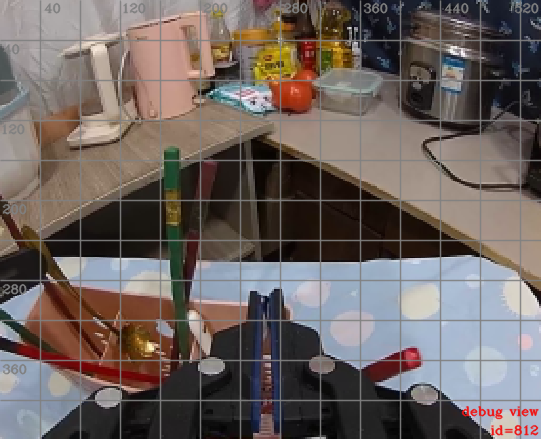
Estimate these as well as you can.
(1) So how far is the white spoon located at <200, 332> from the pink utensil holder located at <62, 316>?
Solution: About 12.6 centimetres, straight-line.
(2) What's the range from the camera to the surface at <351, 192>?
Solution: The camera is 71.6 centimetres from the surface at <351, 192>.
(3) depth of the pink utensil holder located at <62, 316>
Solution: Around 22.0 centimetres.
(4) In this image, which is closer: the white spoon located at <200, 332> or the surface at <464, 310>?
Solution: Should be the white spoon located at <200, 332>.
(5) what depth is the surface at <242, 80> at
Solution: The surface at <242, 80> sits about 86.3 centimetres away.
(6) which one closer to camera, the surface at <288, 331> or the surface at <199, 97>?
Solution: The surface at <288, 331> is the nearer one.
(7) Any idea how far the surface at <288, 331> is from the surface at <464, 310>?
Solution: About 30.7 centimetres apart.
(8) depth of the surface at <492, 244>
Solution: About 38.2 centimetres from the camera.
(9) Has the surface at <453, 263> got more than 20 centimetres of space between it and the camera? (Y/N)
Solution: Y
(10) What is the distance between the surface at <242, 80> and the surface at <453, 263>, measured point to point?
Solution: Approximately 73.1 centimetres.
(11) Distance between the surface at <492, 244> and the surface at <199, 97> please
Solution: About 72.9 centimetres.
